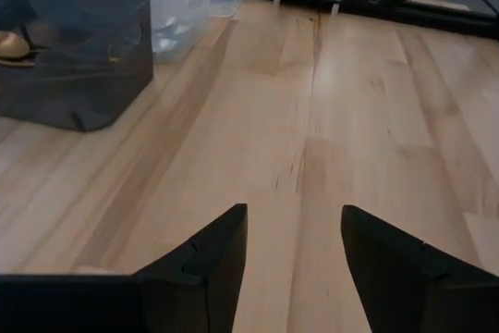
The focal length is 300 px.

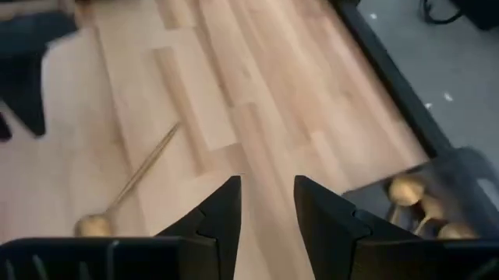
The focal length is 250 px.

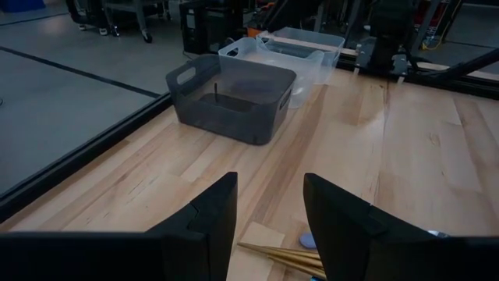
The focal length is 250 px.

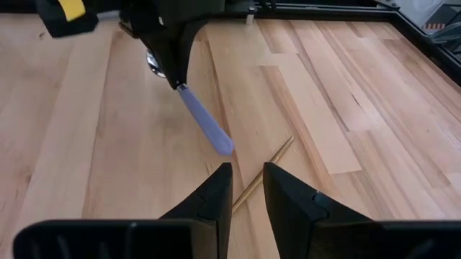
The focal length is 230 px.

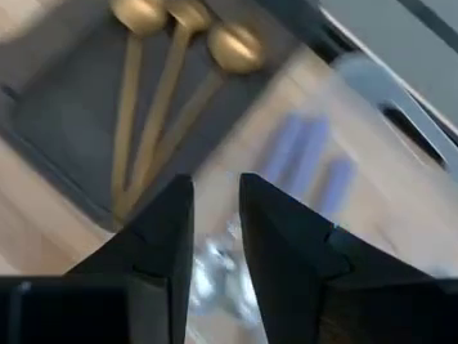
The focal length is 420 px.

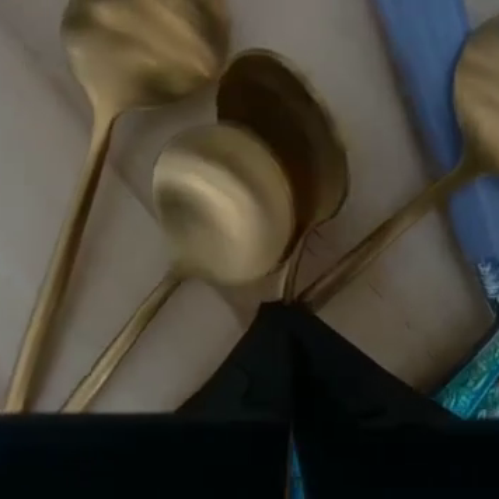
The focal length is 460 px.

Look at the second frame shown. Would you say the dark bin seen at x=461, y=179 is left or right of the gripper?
right
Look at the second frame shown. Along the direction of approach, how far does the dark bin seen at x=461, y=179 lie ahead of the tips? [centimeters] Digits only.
16.0
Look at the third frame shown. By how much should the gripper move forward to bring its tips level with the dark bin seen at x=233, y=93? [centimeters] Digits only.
42.9
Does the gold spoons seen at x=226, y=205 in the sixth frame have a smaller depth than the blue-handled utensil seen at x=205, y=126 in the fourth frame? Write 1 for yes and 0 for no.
1
